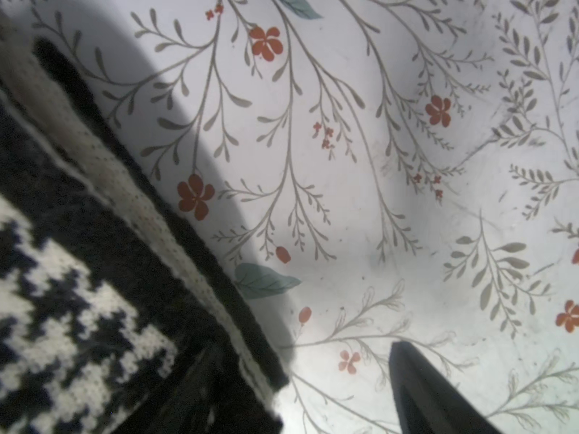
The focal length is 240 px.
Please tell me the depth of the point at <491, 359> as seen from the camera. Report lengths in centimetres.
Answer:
I'd estimate 12.6 cm.
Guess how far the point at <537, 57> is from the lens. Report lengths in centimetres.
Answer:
About 11.9 cm from the camera.
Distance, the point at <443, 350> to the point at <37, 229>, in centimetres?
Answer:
About 17.9 cm, straight-line.
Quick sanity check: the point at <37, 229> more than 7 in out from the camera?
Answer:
No
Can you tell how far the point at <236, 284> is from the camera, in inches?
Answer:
It's 4.7 in away.
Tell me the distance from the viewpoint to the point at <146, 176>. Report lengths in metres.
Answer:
The depth is 0.115 m.
